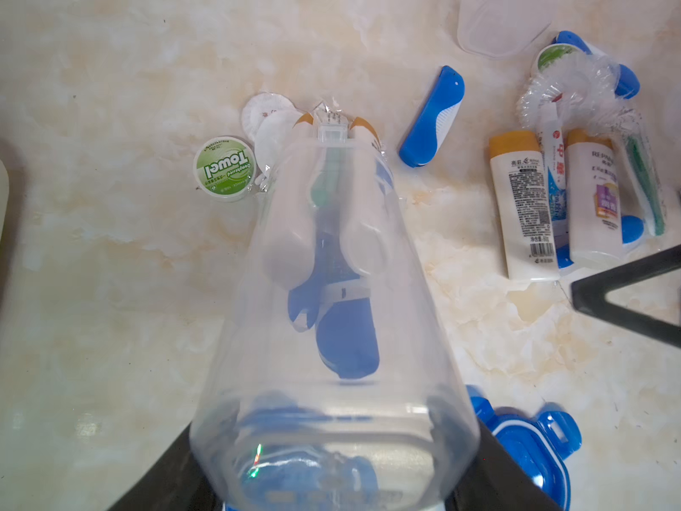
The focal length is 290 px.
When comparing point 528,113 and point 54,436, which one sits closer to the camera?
point 54,436

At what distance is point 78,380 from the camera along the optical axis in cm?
18.4

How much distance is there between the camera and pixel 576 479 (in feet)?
0.781

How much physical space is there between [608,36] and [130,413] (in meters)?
0.547

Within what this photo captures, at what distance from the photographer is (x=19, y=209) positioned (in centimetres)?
18.8

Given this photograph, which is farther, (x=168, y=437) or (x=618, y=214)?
(x=618, y=214)

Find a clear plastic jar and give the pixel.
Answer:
(421,354)

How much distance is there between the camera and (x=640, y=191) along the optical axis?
0.844 feet

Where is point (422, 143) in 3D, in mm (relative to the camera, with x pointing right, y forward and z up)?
(69, 243, 89)

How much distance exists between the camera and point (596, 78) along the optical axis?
0.251 meters

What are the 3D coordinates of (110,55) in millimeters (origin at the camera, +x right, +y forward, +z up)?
(-180, 212, 147)

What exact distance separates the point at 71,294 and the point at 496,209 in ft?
1.095

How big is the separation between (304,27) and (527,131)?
212 mm

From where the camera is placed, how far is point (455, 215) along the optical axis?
24.9 cm

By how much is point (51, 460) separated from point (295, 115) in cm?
27.5

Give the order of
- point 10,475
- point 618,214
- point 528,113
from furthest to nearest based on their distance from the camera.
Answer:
1. point 528,113
2. point 618,214
3. point 10,475

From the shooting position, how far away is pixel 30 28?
7.99 inches

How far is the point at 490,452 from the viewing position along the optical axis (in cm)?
7.0
